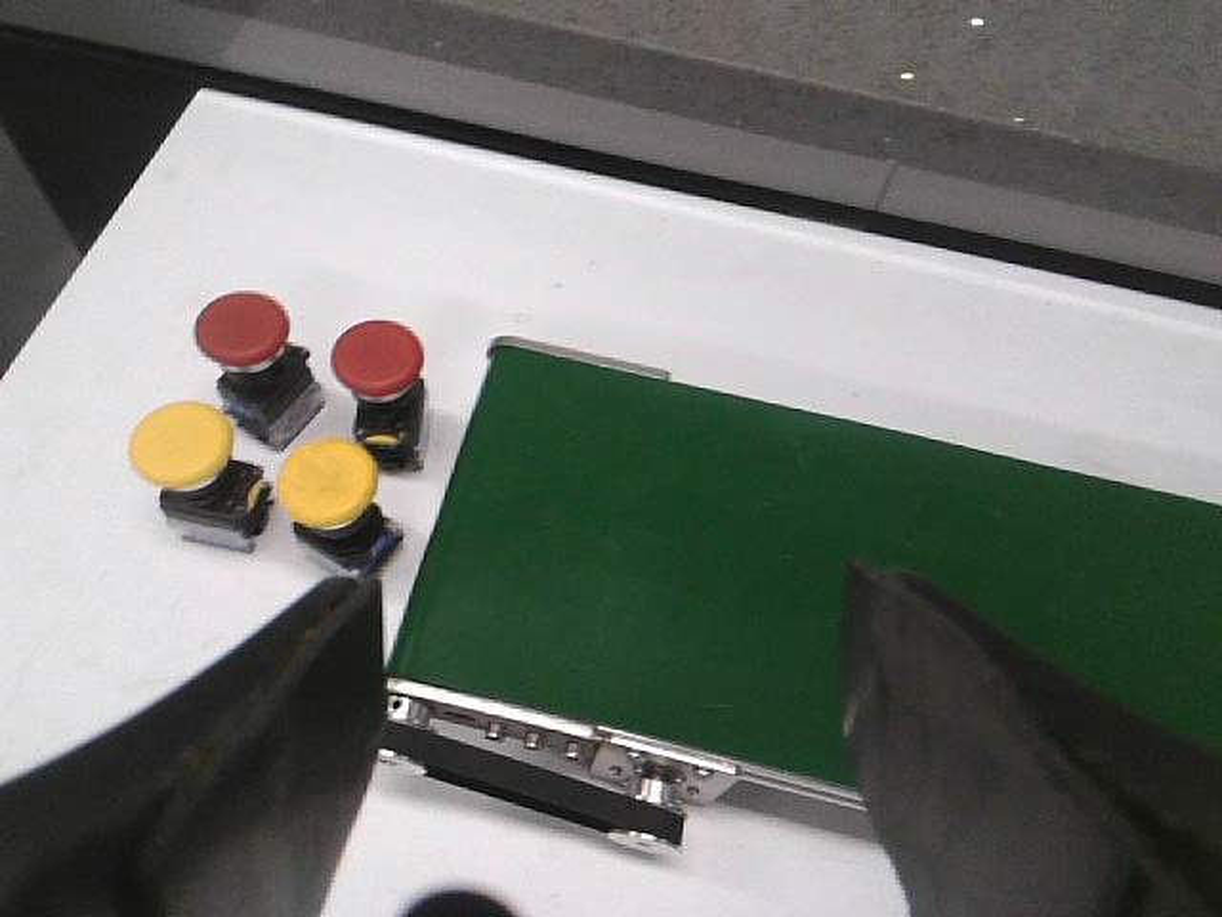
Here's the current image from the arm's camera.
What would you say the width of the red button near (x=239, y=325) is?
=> About 3.7 centimetres
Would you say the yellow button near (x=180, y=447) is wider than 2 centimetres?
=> Yep
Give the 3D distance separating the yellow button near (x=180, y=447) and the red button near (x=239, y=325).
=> About 6.0 centimetres
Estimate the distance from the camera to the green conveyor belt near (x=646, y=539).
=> About 36.5 centimetres
